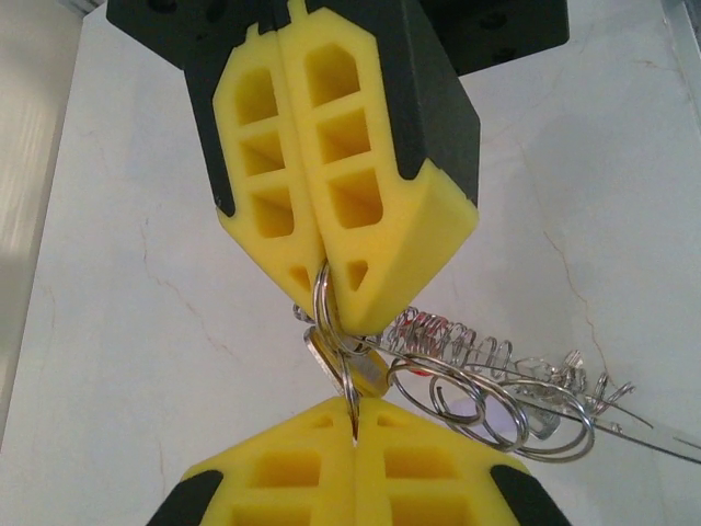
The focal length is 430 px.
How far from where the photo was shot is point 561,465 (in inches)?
8.96

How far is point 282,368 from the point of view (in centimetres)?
33.2

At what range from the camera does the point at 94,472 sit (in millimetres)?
411

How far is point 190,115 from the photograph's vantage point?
472 mm

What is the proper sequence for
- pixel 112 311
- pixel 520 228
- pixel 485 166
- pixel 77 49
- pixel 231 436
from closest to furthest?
pixel 520 228 → pixel 485 166 → pixel 231 436 → pixel 112 311 → pixel 77 49

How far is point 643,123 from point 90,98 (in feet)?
2.188

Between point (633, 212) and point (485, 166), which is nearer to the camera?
point (633, 212)

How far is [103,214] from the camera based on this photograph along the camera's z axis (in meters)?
0.514

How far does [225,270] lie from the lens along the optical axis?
0.388 m

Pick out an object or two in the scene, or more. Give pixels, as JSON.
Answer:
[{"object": "keyring", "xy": [351, 378]}]

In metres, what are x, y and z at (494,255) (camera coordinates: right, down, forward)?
(0.091, -0.004, 0.272)

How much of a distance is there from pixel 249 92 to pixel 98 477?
45.5 cm

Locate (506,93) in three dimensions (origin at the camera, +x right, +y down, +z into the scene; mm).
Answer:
(107, -116, 294)

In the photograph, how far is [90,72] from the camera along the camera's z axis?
2.054ft

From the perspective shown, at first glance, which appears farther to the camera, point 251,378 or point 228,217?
point 251,378

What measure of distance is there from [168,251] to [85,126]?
29.7cm

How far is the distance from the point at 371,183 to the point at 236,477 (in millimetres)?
55

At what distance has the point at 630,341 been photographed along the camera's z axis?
0.226 metres
